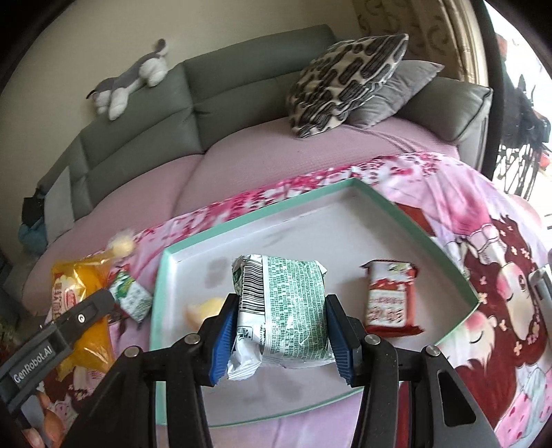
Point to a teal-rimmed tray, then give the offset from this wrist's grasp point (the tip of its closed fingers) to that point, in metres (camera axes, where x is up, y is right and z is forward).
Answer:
(368, 230), offset (0.052, 0.106, 0.112)

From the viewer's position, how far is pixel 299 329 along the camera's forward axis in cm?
9.9

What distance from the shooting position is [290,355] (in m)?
0.094

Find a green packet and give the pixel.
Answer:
(283, 307)

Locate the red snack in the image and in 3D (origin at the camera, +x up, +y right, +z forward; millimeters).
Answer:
(388, 296), at (-43, 87, 151)

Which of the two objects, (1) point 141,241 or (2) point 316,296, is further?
(1) point 141,241

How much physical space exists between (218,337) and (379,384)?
0.205 feet

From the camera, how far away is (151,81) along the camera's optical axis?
0.663 metres

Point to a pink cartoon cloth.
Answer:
(483, 214)

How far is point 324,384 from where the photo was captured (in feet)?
0.453

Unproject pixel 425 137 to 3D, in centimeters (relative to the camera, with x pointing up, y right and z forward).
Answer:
(28.3, 38.9, 41.5)

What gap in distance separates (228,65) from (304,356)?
3.621 ft

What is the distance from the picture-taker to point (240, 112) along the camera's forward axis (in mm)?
770

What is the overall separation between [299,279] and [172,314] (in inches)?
7.30

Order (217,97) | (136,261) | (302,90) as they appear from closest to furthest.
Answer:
(136,261) < (302,90) < (217,97)

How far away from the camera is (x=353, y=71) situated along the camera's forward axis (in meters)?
0.359

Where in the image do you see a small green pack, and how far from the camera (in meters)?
[133, 296], 0.218 meters

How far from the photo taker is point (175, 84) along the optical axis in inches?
28.83

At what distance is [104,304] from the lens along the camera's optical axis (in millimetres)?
114

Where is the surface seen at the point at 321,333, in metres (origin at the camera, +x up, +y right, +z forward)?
(-0.046, 0.021, 0.100)

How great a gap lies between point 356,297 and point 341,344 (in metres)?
0.116

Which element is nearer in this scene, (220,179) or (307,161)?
(307,161)
